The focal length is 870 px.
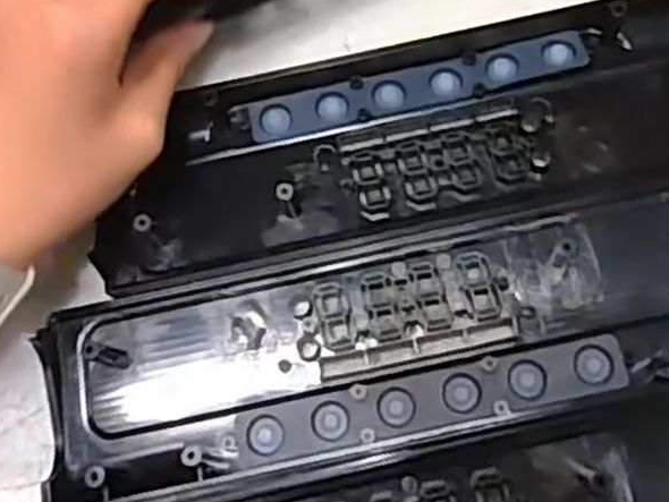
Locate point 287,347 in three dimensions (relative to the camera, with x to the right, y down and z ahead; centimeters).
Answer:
(-1.6, 3.2, 30.5)

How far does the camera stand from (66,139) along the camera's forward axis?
0.835 feet

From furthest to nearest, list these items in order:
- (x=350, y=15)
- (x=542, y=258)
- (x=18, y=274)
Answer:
(x=350, y=15), (x=542, y=258), (x=18, y=274)

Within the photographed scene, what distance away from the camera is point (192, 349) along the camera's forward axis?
1.013 feet

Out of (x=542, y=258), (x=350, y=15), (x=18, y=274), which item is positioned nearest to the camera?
(x=18, y=274)

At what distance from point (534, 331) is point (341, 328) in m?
0.065

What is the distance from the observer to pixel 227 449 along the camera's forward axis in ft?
0.965

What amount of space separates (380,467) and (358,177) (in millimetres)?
99

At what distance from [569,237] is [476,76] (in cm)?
6.9

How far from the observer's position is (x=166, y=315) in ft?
1.027

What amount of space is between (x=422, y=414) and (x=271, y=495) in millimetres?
55

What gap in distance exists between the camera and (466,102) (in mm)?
319

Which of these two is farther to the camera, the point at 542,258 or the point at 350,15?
the point at 350,15

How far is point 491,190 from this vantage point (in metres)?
0.309

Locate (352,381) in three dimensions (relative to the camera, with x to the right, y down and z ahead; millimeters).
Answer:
(6, 43, 299)

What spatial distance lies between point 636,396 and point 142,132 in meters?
0.179

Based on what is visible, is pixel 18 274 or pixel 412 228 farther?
pixel 412 228

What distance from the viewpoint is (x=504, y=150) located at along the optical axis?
12.22 inches

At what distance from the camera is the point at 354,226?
1.026 ft

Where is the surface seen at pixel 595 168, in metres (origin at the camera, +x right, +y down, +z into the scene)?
(0.094, -0.030, 0.309)

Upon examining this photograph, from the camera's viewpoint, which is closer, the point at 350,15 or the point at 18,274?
the point at 18,274

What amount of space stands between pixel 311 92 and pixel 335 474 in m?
0.137

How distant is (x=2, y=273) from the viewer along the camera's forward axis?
26.8 cm
